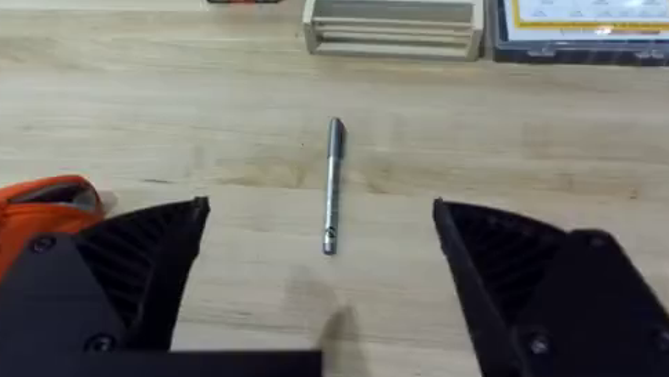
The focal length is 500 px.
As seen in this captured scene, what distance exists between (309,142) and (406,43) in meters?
0.156

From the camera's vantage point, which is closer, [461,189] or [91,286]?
[91,286]

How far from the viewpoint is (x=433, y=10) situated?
1.718 ft

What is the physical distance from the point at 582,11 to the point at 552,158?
0.519ft

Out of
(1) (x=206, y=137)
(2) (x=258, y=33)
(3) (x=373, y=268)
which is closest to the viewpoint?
(3) (x=373, y=268)

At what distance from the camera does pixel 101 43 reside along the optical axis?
0.597 m

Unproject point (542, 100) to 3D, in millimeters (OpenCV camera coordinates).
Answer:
(212, -91, 520)

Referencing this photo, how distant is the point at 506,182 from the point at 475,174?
0.098 feet

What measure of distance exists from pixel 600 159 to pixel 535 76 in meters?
0.108

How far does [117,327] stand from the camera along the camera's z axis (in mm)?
112

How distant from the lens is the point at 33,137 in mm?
548

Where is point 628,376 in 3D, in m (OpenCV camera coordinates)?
(0.057, 0.036, 0.102)

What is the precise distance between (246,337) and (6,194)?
23.8 centimetres

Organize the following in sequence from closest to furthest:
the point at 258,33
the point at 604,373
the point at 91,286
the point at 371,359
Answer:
1. the point at 604,373
2. the point at 91,286
3. the point at 371,359
4. the point at 258,33

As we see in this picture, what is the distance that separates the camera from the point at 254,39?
58.0 centimetres

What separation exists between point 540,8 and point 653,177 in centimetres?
19.8

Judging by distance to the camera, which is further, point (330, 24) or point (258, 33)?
point (258, 33)

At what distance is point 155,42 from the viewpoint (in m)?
0.591

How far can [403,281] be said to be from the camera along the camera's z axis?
1.496 ft

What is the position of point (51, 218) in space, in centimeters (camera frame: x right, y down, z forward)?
(-24.1, 2.6, 42.4)

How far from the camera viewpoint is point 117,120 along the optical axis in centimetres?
54.8

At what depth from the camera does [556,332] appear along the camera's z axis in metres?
0.112

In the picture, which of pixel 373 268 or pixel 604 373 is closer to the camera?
pixel 604 373
